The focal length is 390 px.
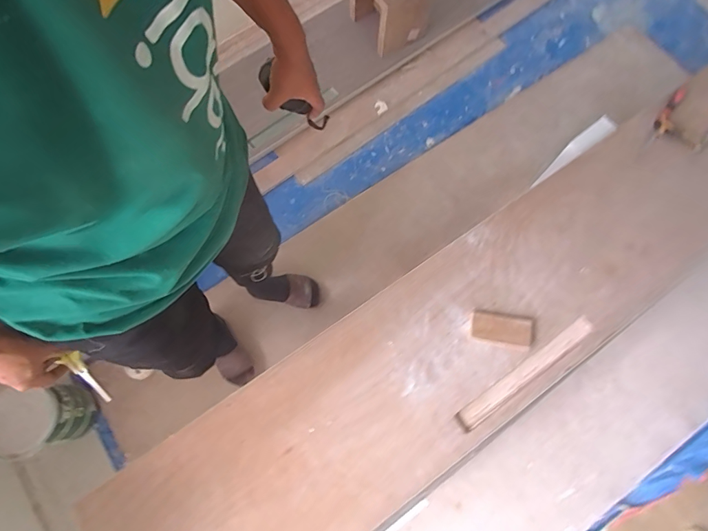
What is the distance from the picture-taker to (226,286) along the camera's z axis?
1265mm

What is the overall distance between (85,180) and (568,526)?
135.2 centimetres

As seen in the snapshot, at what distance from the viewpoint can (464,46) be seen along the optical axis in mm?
1599

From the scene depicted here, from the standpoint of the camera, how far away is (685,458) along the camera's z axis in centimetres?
114.7

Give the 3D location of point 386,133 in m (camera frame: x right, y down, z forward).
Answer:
(0.124, -0.506, 1.500)

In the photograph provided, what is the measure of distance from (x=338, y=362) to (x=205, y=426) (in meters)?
0.32

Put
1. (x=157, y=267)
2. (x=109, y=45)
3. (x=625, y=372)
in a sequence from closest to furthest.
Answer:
(x=109, y=45) < (x=157, y=267) < (x=625, y=372)

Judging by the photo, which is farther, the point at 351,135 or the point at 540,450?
the point at 351,135

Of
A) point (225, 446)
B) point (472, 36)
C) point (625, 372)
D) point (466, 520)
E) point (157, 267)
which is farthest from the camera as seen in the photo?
point (472, 36)

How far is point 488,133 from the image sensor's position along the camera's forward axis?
1481 millimetres

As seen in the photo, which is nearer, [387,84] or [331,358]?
[331,358]

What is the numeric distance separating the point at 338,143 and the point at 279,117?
256mm

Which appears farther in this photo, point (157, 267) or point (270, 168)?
point (270, 168)

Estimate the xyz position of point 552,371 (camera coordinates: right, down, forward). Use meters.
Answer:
(0.455, 0.242, 0.901)

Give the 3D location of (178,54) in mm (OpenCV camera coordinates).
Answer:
(-115, -139, 258)

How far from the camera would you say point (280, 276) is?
4.101 feet

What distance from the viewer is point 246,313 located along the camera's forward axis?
1.25 metres

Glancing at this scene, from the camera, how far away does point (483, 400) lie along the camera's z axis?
35.55 inches

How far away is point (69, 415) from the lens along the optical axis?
106.5cm

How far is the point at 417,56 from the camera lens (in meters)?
1.57

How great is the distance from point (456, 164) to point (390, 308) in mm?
737

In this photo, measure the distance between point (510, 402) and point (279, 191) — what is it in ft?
3.33

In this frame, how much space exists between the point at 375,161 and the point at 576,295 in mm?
830
